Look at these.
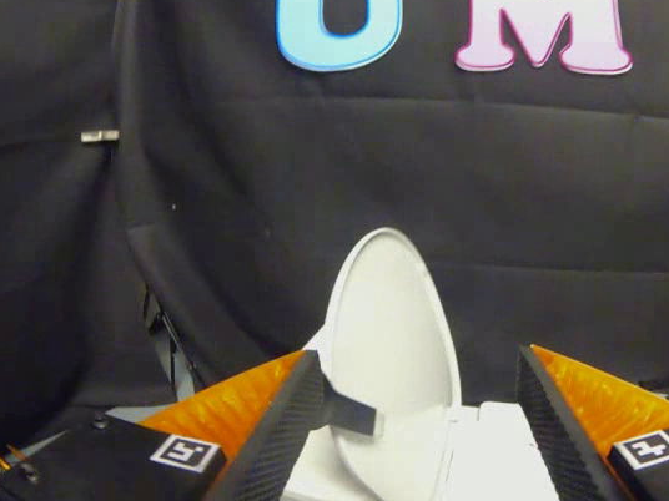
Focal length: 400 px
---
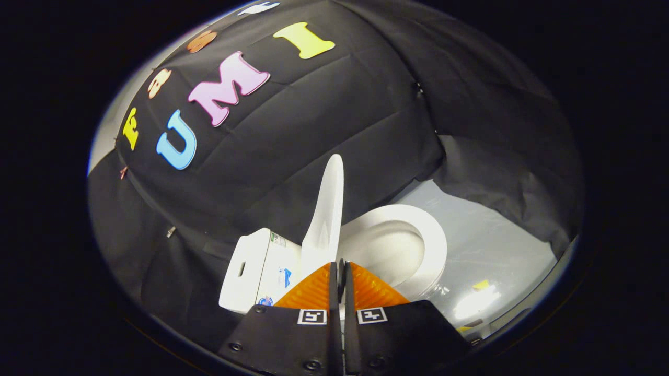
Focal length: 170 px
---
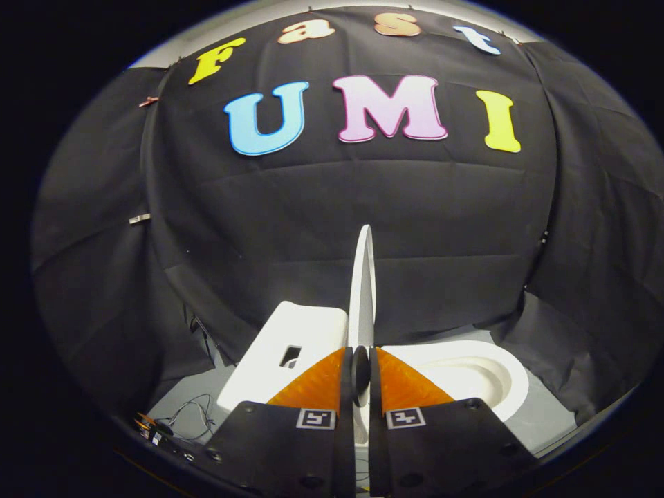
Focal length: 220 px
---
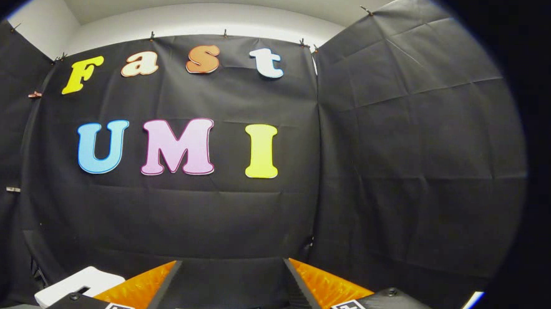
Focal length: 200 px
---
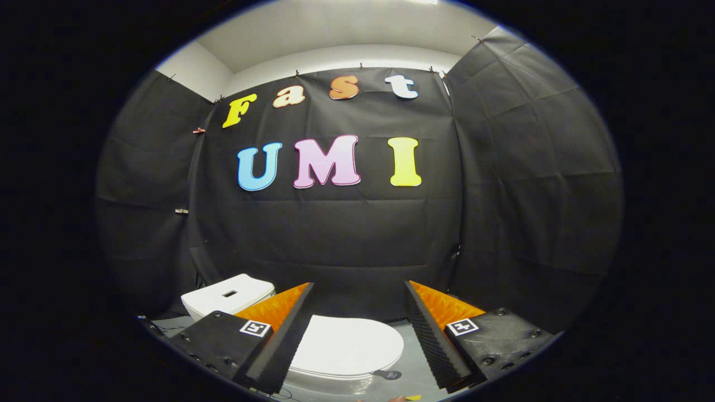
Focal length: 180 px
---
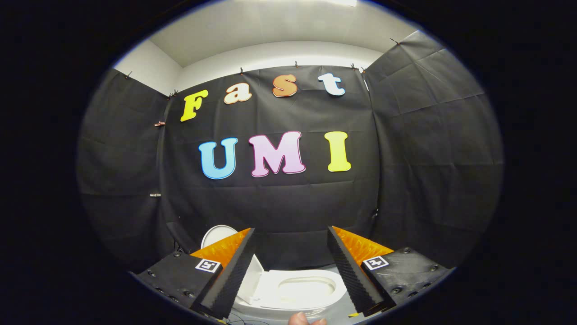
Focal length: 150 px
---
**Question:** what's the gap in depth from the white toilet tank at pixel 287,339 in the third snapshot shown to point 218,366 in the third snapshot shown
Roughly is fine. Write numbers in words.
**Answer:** Seven hundred seventy-three millimetres.

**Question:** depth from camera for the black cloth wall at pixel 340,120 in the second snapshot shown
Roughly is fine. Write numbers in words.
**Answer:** Seven hundred thirty-one millimetres.

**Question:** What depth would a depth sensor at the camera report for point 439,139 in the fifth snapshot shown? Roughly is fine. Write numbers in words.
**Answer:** Nine hundred fifty-two millimetres.

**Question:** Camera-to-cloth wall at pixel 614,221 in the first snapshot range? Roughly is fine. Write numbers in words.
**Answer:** Seven hundred thirty-five millimetres.

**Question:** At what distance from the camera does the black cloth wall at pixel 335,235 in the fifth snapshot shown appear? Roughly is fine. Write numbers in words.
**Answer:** Nine hundred thirty-seven millimetres.

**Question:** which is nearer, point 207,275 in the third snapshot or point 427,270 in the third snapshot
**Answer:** Point 427,270 in the third snapshot.

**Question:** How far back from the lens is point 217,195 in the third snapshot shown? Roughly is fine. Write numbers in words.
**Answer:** Eight hundred twenty-one millimetres.

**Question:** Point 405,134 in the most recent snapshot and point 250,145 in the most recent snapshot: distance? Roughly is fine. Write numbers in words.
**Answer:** One thousand ninety-four millimetres.

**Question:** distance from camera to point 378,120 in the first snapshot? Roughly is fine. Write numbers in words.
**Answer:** Eight hundred nineteen millimetres.

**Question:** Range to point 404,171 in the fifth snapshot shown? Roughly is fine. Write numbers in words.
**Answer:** Nine hundred forty-one millimetres.

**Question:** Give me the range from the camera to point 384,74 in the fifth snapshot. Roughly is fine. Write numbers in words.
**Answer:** Nine hundred eighty millimetres.

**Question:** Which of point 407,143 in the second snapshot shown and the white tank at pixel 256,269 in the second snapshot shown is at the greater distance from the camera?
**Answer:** Point 407,143 in the second snapshot shown.

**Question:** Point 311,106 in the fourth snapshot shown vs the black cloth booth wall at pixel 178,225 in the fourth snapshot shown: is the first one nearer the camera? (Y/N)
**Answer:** N.

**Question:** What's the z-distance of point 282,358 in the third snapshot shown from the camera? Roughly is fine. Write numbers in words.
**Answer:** Four hundred sixteen millimetres.

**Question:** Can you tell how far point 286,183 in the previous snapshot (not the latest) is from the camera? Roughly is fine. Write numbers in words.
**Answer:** Nine hundred forty-four millimetres.

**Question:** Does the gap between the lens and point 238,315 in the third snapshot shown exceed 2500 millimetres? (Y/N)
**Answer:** N.

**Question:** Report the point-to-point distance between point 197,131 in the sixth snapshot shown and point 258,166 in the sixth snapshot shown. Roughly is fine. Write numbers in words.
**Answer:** Six hundred thirty-nine millimetres.

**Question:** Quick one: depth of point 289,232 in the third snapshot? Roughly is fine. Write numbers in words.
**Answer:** Eight hundred sixty-five millimetres.

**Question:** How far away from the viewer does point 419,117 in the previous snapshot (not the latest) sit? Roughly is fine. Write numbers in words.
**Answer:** Nine hundred sixty-one millimetres.

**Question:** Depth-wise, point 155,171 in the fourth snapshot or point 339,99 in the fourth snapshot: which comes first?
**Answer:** Point 155,171 in the fourth snapshot.

